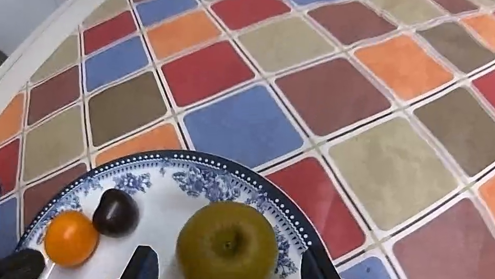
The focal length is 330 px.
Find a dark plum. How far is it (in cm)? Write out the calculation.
Pixel: (117, 214)
Edge pixels: (97, 205), (137, 225)
Size in pixels = √((137 - 97)² + (225 - 205)²) = 45 px
Actual size ≈ 2.7 cm
Depth = focal length × actual size / size in pixels = 330 × 2.7 / 45 = 19.8 cm
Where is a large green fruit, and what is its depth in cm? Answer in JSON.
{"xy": [227, 250], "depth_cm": 13.7}
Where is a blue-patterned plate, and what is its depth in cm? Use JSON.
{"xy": [171, 160], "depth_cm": 20.7}
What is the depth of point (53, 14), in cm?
43.7
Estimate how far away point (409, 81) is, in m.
0.23
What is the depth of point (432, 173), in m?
0.18
